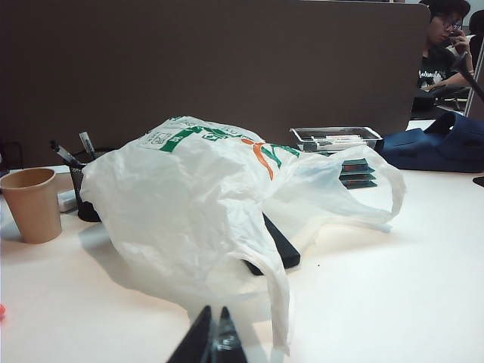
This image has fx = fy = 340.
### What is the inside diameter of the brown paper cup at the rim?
roughly 67 mm

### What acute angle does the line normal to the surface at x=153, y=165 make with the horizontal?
roughly 42 deg

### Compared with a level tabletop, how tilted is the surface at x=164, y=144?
roughly 27 deg

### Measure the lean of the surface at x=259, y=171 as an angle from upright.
roughly 54 deg

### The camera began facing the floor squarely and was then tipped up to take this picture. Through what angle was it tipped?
roughly 66 deg

